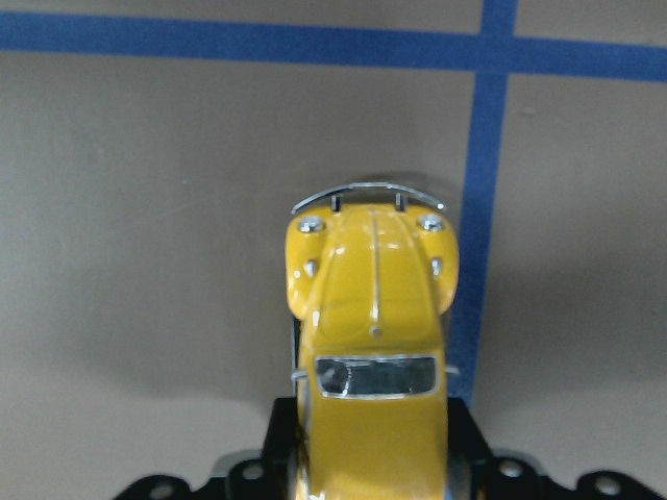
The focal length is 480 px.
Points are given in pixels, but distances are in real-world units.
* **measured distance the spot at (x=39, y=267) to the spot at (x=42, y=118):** 4.5 centimetres
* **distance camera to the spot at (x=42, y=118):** 13.8 centimetres
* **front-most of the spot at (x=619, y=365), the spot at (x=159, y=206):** the spot at (x=159, y=206)
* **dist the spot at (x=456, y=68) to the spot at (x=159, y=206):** 9.8 centimetres
